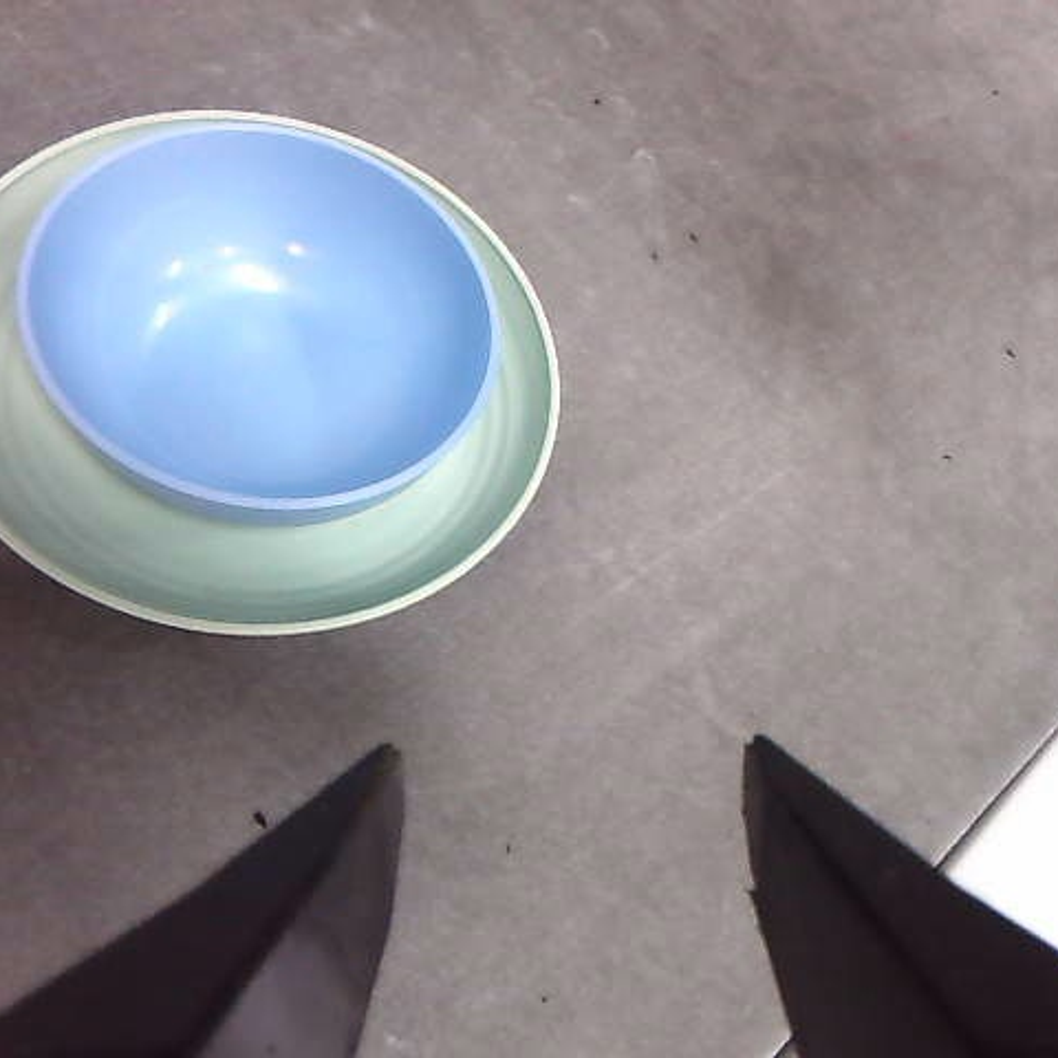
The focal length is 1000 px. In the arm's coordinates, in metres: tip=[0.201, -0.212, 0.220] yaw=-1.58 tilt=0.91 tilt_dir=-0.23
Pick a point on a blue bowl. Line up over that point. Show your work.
Blue bowl: pixel (258, 318)
Spot straight below the gripper: (392, 967)
Gap right in the picture ≈ -0.068 m
Gap up in the picture ≈ 0.205 m
Picture right, in the arm's axes = (cos(yaw), sin(yaw)) = (cos(-1.58), sin(-1.58)) = (-0.009, -1.000)
Picture up, in the arm's axes = (-sin(yaw), cos(yaw)) = (1.000, -0.009)
Move = gap right · picture right + gap up · picture up = -0.068 · (-0.009, -1.000) + 0.205 · (1.000, -0.009) = (0.206, 0.066) m
Goal = tip + move = (0.201, -0.212) + (0.206, 0.066) = (0.407, -0.146) m
Length of the move = √(0.206² + 0.066²) = 0.216 m
Already lined up (within 0.02 m)? 0.216 ≥ 0.02, so no
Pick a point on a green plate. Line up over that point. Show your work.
Green plate: pixel (166, 563)
Spot straight below the gripper: (392, 967)
Gap right in the picture ≈ -0.080 m
Gap up in the picture ≈ 0.108 m
Picture right, in the arm's axes = (cos(yaw), sin(yaw)) = (cos(-1.58), sin(-1.58)) = (-0.009, -1.000)
Picture up, in the arm's axes = (-sin(yaw), cos(yaw)) = (1.000, -0.009)
Move = gap right · picture right + gap up · picture up = -0.080 · (-0.009, -1.000) + 0.108 · (1.000, -0.009) = (0.109, 0.079) m
Goal = tip + move = (0.201, -0.212) + (0.109, 0.079) = (0.310, -0.133) m
Length of the move = √(0.109² + 0.079²) = 0.135 m
Already lined up (within 0.02 m)? 0.135 ≥ 0.02, so no
